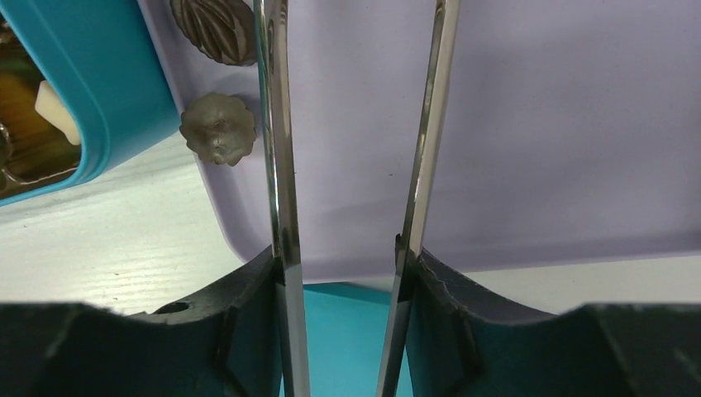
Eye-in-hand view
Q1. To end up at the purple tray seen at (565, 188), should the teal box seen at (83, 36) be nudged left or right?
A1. right

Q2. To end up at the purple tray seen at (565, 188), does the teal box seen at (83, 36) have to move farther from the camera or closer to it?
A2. farther

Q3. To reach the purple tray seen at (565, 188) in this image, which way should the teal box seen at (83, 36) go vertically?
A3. down

